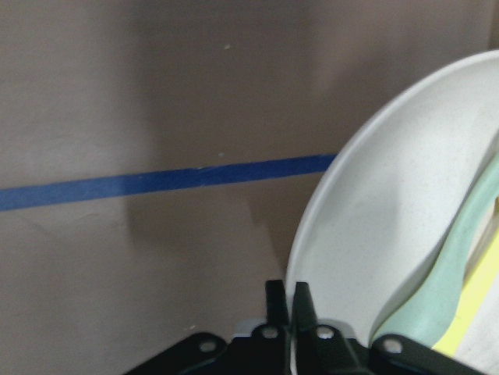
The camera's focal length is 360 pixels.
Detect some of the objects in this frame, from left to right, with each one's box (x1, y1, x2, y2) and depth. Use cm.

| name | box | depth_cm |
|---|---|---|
| mint green spoon | [373, 152, 499, 348] | 19.8 |
| yellow object | [433, 229, 499, 357] | 21.8 |

